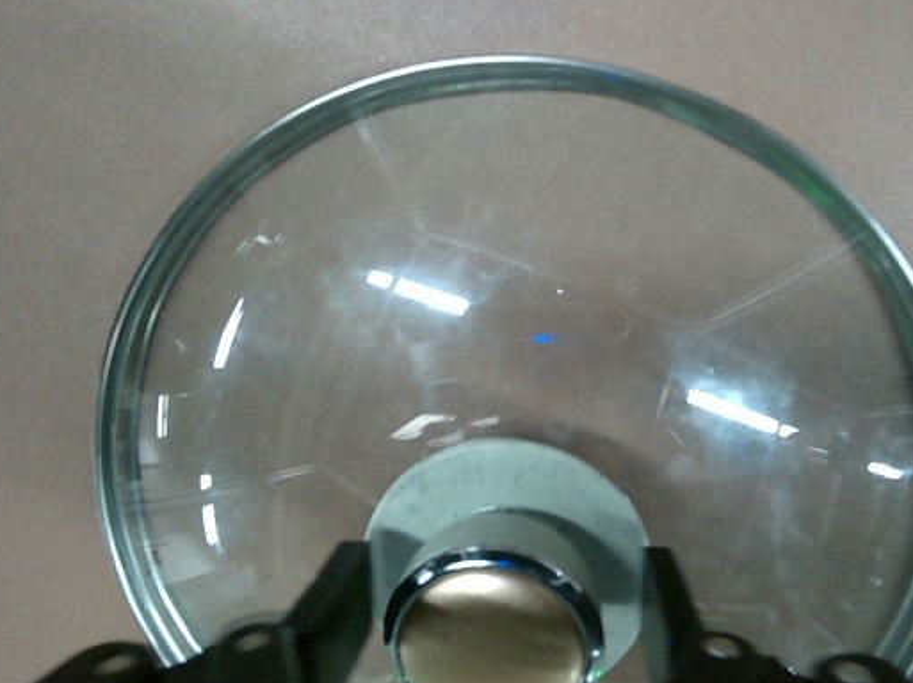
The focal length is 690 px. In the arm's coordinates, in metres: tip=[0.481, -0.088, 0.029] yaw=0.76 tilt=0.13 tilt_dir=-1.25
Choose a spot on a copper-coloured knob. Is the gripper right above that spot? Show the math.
Copper-coloured knob: pixel (490, 641)
Going straight down, the gripper lands at: (505, 600)
Gap right in the picture ≈ 0.000 m
Gap up in the picture ≈ 0.006 m, ignoring height (the point only appears below the landing spot because of the viewpoint)
Picture right, in the arm's axes = (cos(yaw), sin(yaw)) = (cos(0.76), sin(0.76)) = (0.725, 0.689)
Picture up, in the arm's axes = (-sin(yaw), cos(yaw)) = (-0.689, 0.725)
Move = gap right × picture right + gap up × picture up = 0.000 × (0.725, 0.689) + 0.006 × (-0.689, 0.725) = (-0.004, 0.004) m
Goal = tip + move = (0.481, -0.088) + (-0.004, 0.004) = (0.477, -0.084) m
Distance to move = √((-0.004)² + 0.004²) = 0.006 m
Lined up (within 0.02 m)? 0.006 < 0.02, so yes
